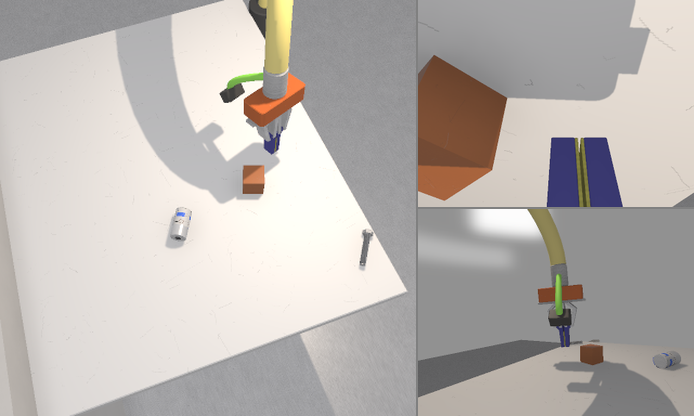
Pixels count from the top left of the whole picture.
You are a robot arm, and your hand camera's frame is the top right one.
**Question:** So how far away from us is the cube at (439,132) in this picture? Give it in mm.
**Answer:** about 133mm

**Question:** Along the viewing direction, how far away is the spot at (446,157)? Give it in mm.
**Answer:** about 136mm

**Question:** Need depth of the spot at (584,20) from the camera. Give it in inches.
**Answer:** about 5.2in

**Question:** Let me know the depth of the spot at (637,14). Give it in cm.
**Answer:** about 12.9cm

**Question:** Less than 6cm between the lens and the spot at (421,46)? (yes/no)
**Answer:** no

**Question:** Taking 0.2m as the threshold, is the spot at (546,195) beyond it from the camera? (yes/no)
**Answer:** yes

